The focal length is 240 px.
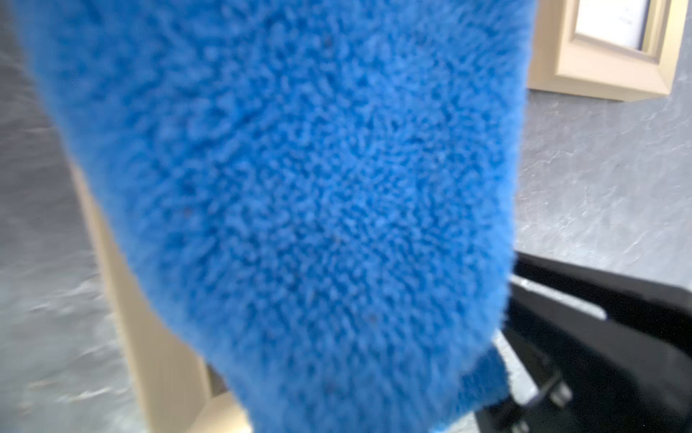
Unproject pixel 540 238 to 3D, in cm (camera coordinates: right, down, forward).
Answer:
(14.3, 1.7, 17.8)

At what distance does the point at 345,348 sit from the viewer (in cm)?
5.0

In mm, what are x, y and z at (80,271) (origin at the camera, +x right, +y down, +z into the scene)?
(-89, 18, 80)

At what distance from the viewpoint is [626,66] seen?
146 mm

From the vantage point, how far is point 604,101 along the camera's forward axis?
0.575 ft

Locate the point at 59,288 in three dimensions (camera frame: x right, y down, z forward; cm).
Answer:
(-9.4, 2.3, 7.9)

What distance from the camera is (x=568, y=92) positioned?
0.497ft

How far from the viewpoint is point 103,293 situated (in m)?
0.084

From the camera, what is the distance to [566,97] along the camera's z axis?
0.157 metres

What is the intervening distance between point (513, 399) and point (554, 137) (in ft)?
0.524

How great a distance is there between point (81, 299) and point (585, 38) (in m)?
0.248

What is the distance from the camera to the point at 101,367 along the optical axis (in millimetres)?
87

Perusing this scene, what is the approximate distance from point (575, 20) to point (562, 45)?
1.4 centimetres

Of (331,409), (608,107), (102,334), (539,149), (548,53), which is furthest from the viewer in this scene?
(608,107)

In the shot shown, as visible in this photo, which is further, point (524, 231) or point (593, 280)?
point (524, 231)

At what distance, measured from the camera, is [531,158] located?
156 mm

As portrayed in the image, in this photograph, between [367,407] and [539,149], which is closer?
[367,407]

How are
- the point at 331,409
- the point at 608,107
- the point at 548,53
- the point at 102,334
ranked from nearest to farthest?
the point at 331,409 < the point at 102,334 < the point at 548,53 < the point at 608,107

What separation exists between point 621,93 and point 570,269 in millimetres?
155

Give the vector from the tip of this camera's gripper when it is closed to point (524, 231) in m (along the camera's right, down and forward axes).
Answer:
(0.124, -0.039, 0.073)

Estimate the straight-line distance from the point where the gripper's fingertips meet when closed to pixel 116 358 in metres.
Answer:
0.085

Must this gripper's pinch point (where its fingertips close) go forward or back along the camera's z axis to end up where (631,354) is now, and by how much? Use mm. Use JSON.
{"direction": "back", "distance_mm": 46}

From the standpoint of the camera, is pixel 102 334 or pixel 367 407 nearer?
pixel 367 407

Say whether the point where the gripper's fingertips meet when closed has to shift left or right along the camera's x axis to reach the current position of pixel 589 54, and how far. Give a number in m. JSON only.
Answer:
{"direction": "right", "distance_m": 0.131}

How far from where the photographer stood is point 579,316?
0.205 ft

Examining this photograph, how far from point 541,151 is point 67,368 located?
9.97 inches
